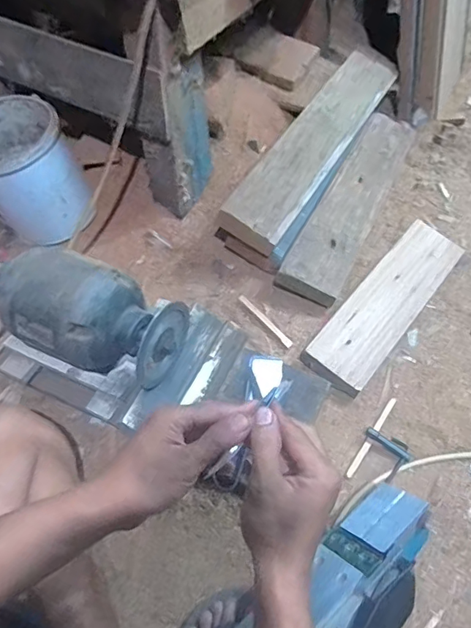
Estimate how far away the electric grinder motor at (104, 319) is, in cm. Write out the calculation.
Endpoints: (0, 272), (178, 356)
True span ≈ 27.1 cm
Span in pixels = √((178 − 0)² + (356 − 272)²) = 197 px
Focal length ≈ 480 px
Depth = focal length × true span ÷ span in pixels = 480 × 27.1 ÷ 197 = 66.0 cm
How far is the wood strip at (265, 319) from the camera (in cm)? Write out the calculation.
Endpoints: (239, 296), (291, 347)
True span ≈ 12.6 cm
Span in pixels = √((291 − 239)² + (347 − 296)²) = 73 px
Depth = focal length × true span ÷ span in pixels = 480 × 12.6 ÷ 73 = 82.8 cm
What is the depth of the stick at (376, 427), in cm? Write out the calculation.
Endpoints: (395, 398), (346, 478)
True span ≈ 14.2 cm
Span in pixels = √((395 − 346)² + (478 − 398)²) = 94 px
Depth = focal length × true span ÷ span in pixels = 480 × 14.2 ÷ 94 = 72.5 cm
